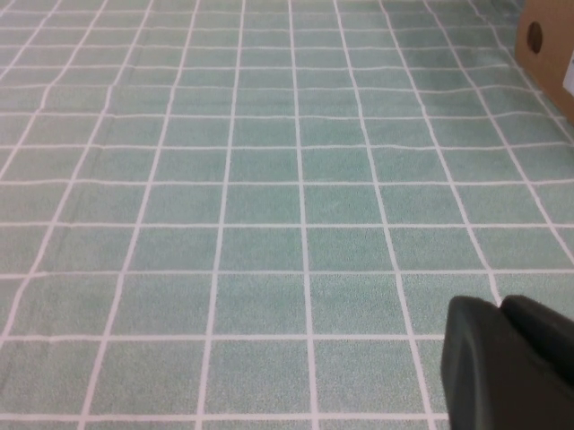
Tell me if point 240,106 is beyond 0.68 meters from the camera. No
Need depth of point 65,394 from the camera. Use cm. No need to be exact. 23 centimeters
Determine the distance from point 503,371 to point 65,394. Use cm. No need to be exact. 20 centimeters
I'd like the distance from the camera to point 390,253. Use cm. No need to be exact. 29 centimeters
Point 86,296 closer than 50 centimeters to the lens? Yes
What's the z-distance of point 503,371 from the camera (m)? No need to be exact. 0.08 meters
